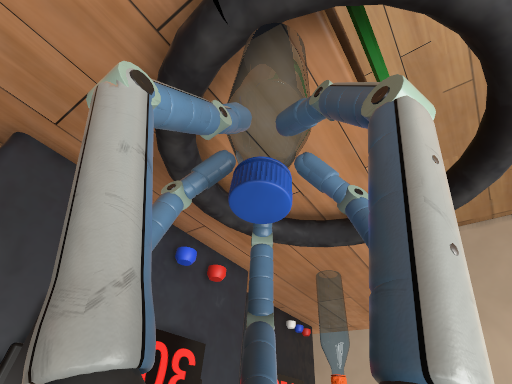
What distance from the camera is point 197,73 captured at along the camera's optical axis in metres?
0.30

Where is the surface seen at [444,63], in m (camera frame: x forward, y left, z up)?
(1.139, -0.753, 0.513)

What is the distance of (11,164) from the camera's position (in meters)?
0.42

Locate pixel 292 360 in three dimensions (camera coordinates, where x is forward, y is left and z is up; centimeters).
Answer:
(103.1, -13.2, -61.0)

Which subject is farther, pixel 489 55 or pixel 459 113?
pixel 459 113

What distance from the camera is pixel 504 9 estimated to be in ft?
0.78

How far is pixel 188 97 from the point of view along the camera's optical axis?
9.8 cm

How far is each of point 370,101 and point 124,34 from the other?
0.34 m

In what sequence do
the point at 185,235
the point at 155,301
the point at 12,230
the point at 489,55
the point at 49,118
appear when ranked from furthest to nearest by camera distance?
the point at 185,235 → the point at 155,301 → the point at 49,118 → the point at 12,230 → the point at 489,55

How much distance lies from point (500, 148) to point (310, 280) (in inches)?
23.57

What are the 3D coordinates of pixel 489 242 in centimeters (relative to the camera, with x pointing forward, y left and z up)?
(184.9, -151.5, -32.8)

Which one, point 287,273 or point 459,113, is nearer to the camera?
point 287,273

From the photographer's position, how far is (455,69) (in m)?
1.16

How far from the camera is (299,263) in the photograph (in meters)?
0.76

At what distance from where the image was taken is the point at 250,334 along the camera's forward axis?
5.29 inches

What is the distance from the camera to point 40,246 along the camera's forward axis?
0.42m

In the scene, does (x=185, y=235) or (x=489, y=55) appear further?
(x=185, y=235)

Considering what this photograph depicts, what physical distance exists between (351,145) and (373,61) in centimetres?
12.3

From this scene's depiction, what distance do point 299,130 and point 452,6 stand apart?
211mm

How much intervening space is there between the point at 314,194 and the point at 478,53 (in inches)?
12.01

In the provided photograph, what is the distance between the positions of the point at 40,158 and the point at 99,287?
53.3cm

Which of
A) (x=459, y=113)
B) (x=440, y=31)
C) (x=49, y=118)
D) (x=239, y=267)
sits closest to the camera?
(x=49, y=118)

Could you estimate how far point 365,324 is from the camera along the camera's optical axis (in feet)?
3.80
